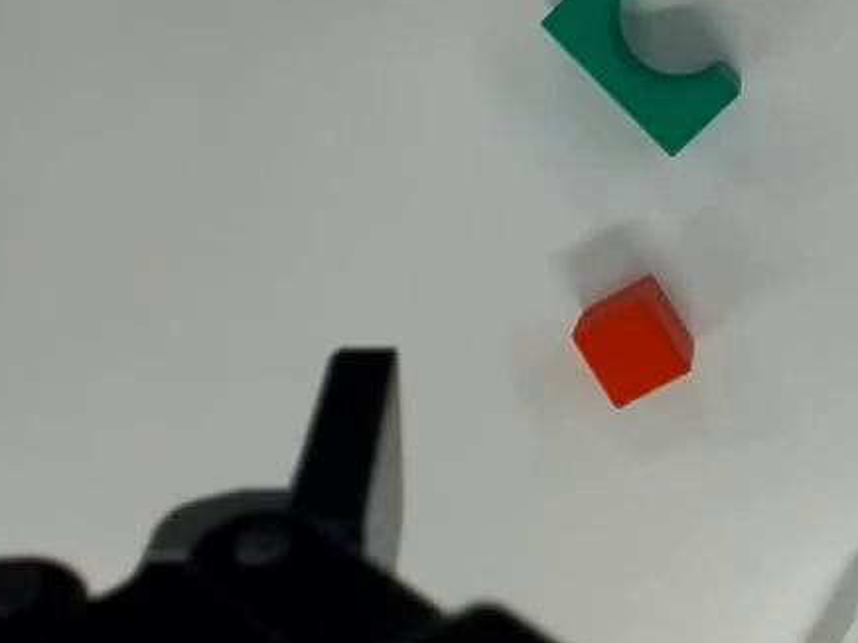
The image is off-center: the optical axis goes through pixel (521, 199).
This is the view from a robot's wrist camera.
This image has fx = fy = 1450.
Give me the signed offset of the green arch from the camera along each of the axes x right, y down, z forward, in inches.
(1.2, -1.6, 17.9)
